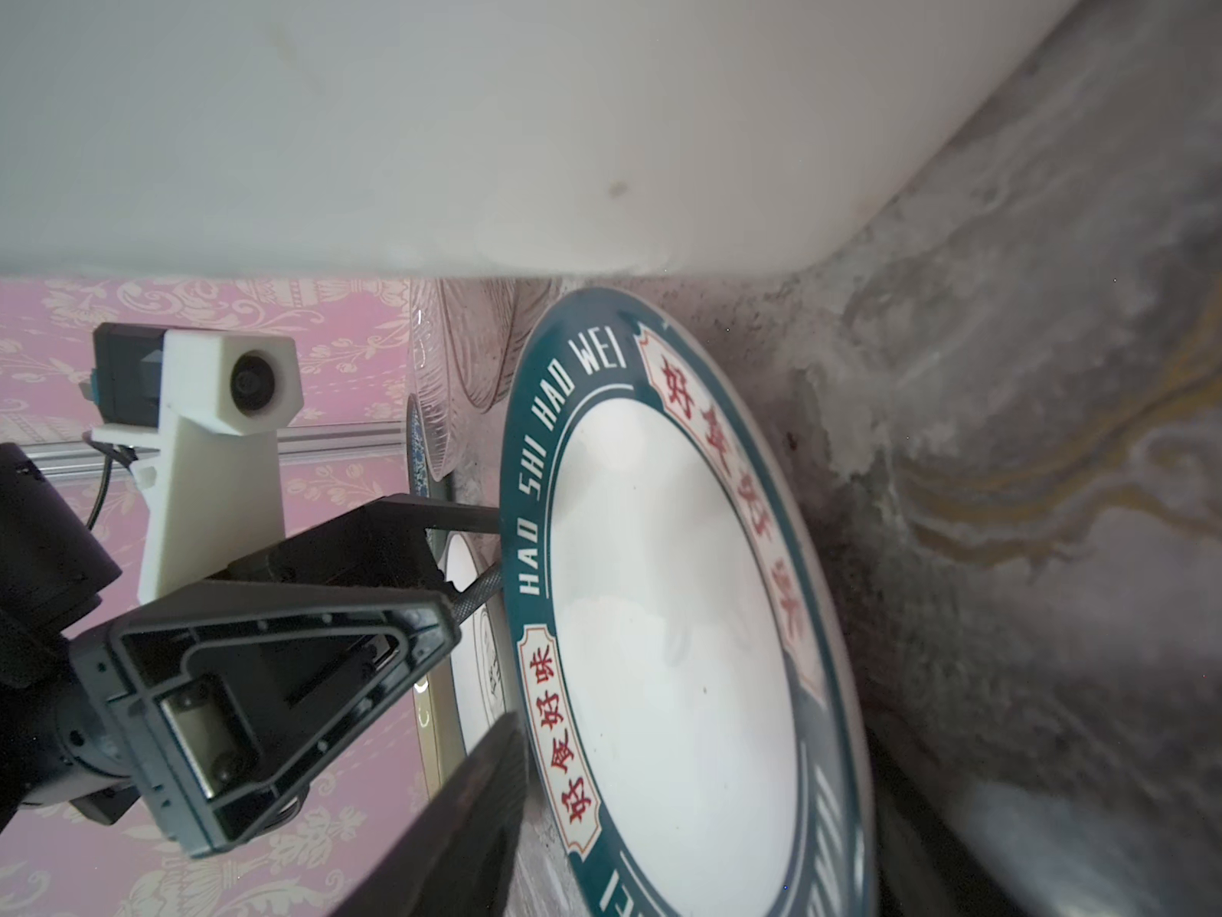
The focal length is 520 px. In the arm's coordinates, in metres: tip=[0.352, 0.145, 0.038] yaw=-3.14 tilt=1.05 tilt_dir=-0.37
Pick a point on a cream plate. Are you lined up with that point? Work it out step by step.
Cream plate: at (687, 682)
Going straight down, the gripper lands at: (760, 705)
Error right in the picture ≈ -0.026 m
Error up in the picture ≈ -0.009 m, ignoring height (the point only appears above the landing spot because of the viewpoint)
Picture right, in the arm's axes = (cos(yaw), sin(yaw)) = (cos(-3.14), sin(-3.14)) = (-1.000, -0.002)
Picture up, in the arm's axes = (-sin(yaw), cos(yaw)) = (0.002, -1.000)
Move = error right × picture right + error up × picture up = -0.026 × (-1.000, -0.002) + (-0.009) × (0.002, -1.000) = (0.026, 0.009) m
Target = tip + move = (0.352, 0.145) + (0.026, 0.009) = (0.378, 0.154) m
Length of the move = √(0.026² + 0.009²) = 0.028 m
Lined up (within 0.02 m)? 0.028 ≥ 0.02, so no
